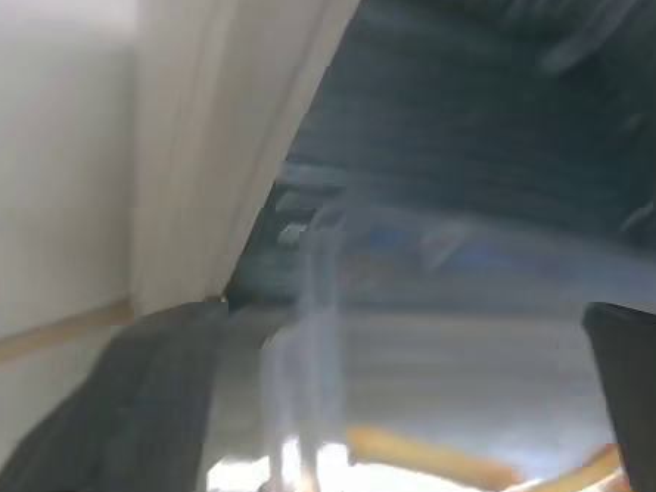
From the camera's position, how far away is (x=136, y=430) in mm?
64

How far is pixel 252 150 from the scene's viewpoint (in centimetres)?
11.4

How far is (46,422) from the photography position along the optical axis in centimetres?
6.5

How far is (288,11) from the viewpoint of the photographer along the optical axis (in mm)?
91

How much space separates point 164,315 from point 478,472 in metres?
0.162

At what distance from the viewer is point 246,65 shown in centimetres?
10.1

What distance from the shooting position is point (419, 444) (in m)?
0.206

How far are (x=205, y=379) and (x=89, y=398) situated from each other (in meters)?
0.025

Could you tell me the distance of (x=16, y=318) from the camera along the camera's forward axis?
0.200 metres

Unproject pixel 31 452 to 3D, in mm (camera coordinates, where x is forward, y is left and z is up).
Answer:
(62, 31, -22)

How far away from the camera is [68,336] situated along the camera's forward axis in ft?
0.662

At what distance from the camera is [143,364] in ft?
0.231

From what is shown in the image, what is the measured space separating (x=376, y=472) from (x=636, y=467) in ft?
0.432

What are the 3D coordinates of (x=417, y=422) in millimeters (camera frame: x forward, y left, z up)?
(210, -33, -65)

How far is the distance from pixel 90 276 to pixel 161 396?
0.159 meters

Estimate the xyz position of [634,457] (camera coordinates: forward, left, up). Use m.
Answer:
(0.077, -0.043, -0.030)

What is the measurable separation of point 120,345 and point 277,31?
54mm

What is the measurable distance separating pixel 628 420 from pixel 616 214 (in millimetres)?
220
